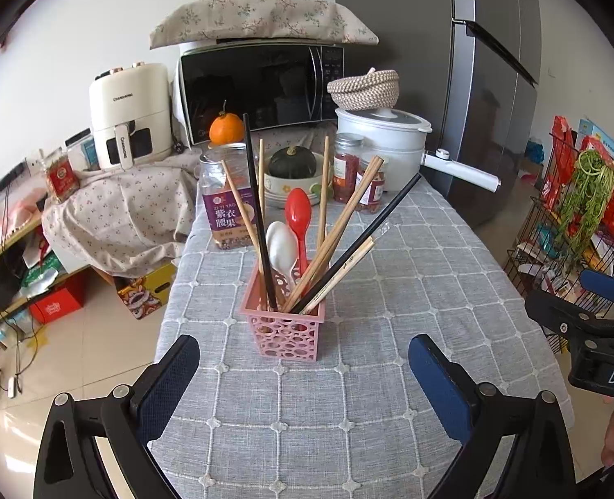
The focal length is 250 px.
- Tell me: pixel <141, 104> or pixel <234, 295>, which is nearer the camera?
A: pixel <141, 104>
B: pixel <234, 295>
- B: pixel <234, 295>
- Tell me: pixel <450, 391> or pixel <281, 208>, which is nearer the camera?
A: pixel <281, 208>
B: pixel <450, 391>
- B: pixel <450, 391>
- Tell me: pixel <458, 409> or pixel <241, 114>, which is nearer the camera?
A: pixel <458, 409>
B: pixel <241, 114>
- A: pixel <458, 409>
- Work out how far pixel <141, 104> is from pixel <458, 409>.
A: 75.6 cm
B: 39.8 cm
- A: 75.6 cm
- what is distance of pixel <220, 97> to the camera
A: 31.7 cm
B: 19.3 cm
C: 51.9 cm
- C: 51.9 cm
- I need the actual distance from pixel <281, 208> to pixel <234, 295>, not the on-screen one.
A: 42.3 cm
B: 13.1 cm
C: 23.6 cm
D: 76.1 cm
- C: 23.6 cm
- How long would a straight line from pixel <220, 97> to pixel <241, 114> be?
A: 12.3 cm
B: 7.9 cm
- B: 7.9 cm
